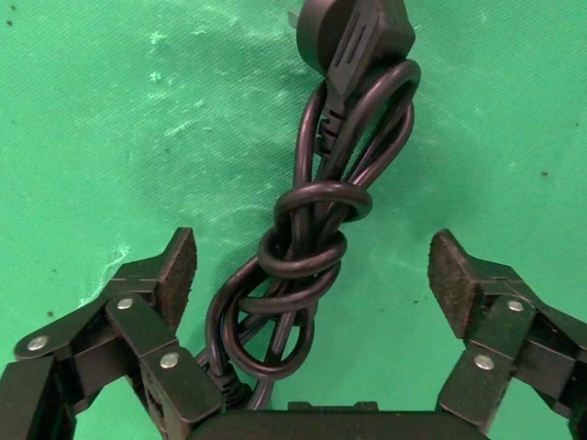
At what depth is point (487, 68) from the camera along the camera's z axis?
14.8 cm

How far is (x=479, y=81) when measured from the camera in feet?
0.49

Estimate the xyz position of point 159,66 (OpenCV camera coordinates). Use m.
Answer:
(-0.051, -0.058, 0.151)

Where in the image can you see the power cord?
(308, 247)

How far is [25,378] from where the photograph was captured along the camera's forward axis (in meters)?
0.08

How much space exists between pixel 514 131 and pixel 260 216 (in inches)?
4.13

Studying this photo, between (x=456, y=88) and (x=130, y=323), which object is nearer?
(x=130, y=323)

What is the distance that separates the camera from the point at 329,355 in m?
0.18

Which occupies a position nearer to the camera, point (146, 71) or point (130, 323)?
point (130, 323)

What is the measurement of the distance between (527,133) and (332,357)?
4.93 inches

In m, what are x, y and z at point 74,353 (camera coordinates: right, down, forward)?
(-0.054, 0.033, 0.097)

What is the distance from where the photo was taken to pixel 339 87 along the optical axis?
11.7 cm

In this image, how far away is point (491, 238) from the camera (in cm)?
16.8

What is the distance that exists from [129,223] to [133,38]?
0.244ft

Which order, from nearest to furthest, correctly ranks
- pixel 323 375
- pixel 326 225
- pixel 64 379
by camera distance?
pixel 64 379, pixel 326 225, pixel 323 375

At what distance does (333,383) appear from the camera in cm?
18.9

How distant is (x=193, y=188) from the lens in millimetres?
164

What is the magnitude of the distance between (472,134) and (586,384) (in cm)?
9.4

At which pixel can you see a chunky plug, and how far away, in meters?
[353, 32], 0.112 meters
